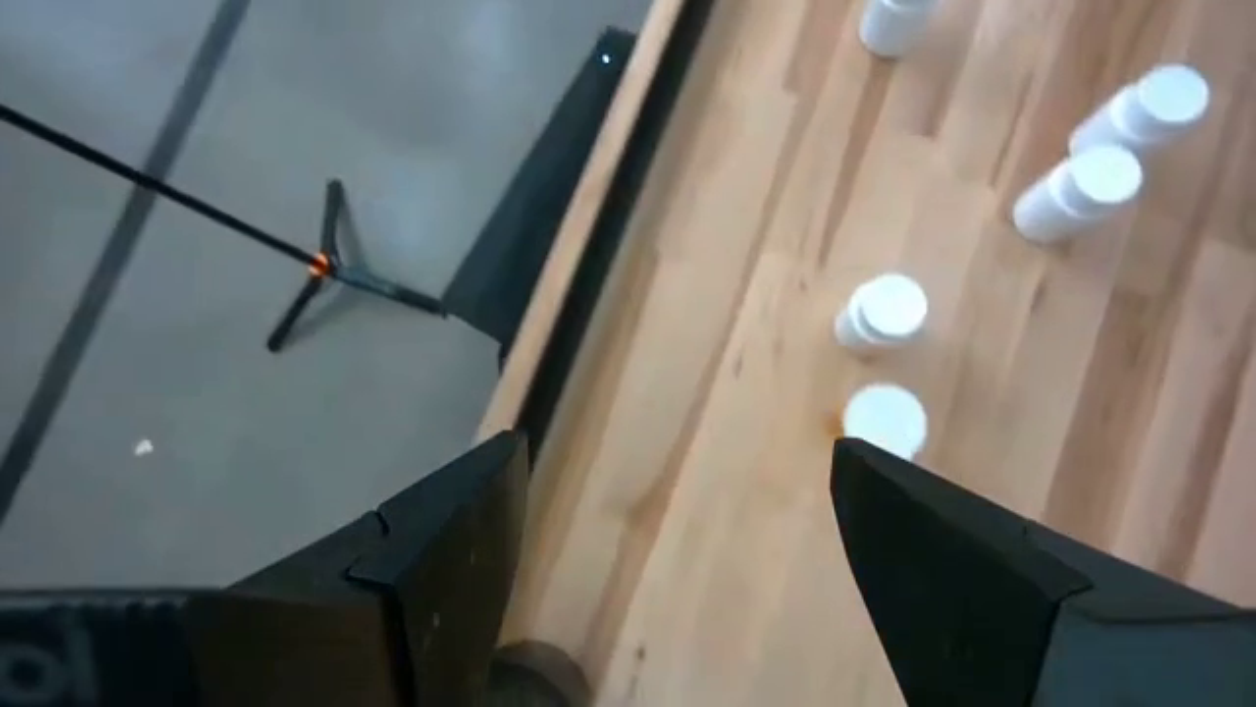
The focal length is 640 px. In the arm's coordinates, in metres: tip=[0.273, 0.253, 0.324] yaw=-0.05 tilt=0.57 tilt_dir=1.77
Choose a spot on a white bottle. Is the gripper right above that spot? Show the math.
White bottle: pixel (1158, 107)
Spot straight below the gripper: (727, 486)
Gap right in the picture ≈ 0.252 m
Gap up in the picture ≈ 0.211 m
Picture right, in the arm's axes = (cos(yaw), sin(yaw)) = (cos(-0.05), sin(-0.05)) = (0.999, -0.050)
Picture up, in the arm's axes = (-sin(yaw), cos(yaw)) = (0.050, 0.999)
Move = gap right × picture right + gap up × picture up = 0.252 × (0.999, -0.050) + 0.211 × (0.050, 0.999) = (0.262, 0.198) m
New position = tip + move = (0.273, 0.253) + (0.262, 0.198) = (0.535, 0.451) m
Length of the move = √(0.262² + 0.198²) = 0.328 m
Lined up (within 0.02 m)? 0.328 ≥ 0.02, so no
